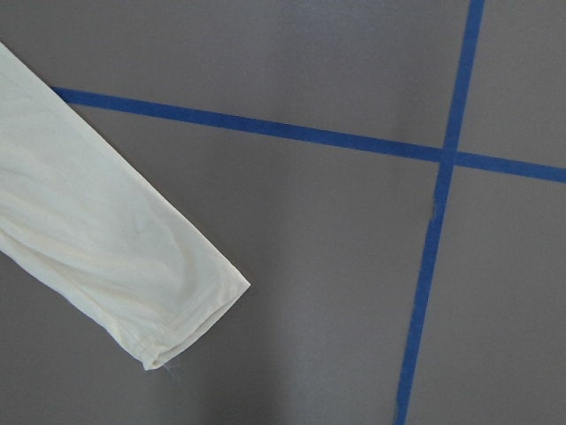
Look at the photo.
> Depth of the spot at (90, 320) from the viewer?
0.306 m
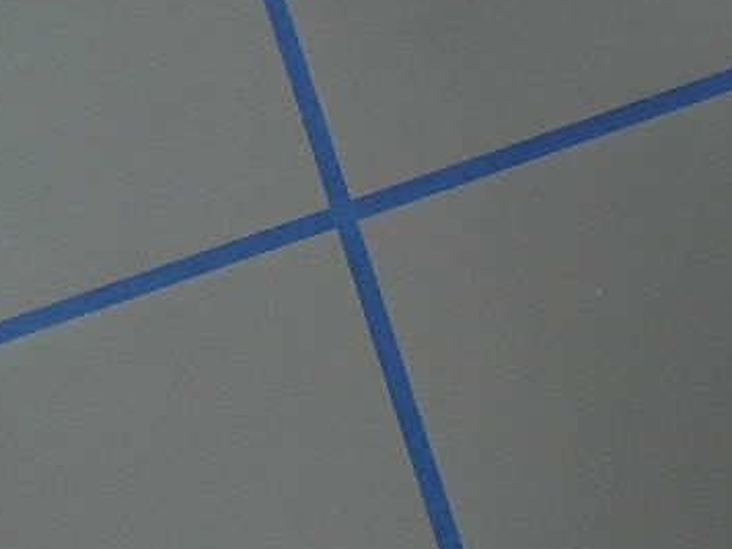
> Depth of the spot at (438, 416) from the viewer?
0.423 m
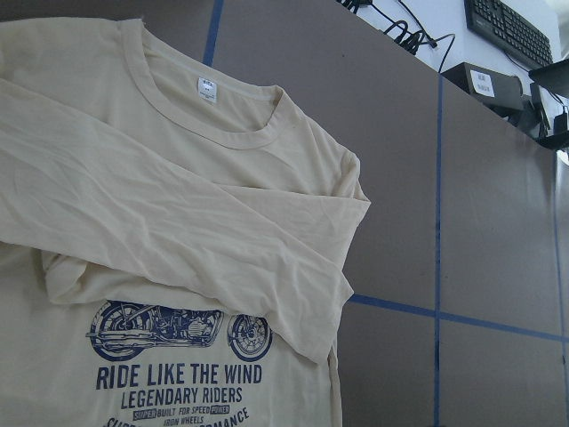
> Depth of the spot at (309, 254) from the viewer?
0.464 m
